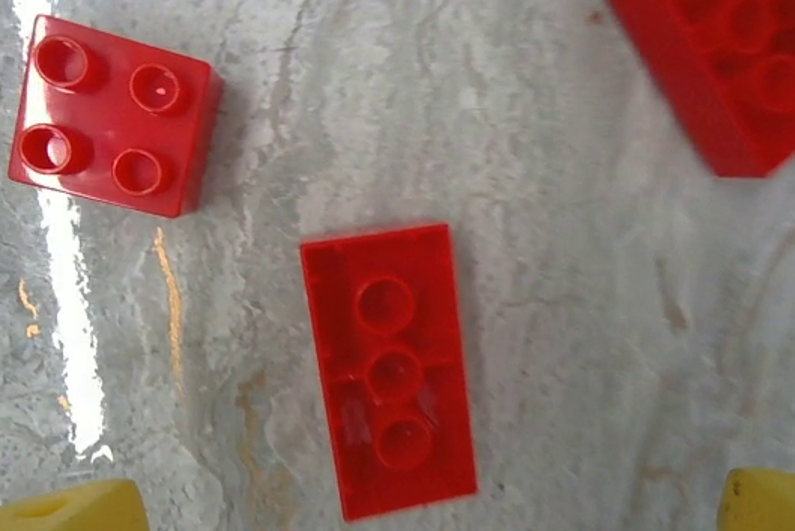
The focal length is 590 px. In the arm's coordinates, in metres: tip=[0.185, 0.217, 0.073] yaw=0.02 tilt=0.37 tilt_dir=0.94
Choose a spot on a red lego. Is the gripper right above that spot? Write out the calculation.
Red lego: at (389, 372)
Where the gripper would land: (392, 414)
Offset right in the picture ≈ 0.000 m
Offset up in the picture ≈ 0.009 m
Picture right, in the arm's axes = (cos(yaw), sin(yaw)) = (cos(0.02), sin(0.02)) = (1.000, 0.020)
Picture up, in the arm's axes = (-sin(yaw), cos(yaw)) = (-0.020, 1.000)
Move = offset right × picture right + offset up × picture up = 0.000 × (1.000, 0.020) + 0.009 × (-0.020, 1.000) = (0.000, 0.009) m
Target = tip + move = (0.185, 0.217) + (0.000, 0.009) = (0.185, 0.226) m
Length of the move = √(0.000² + 0.009²) = 0.009 m
Lined up (within 0.02 m)? 0.009 < 0.02, so yes
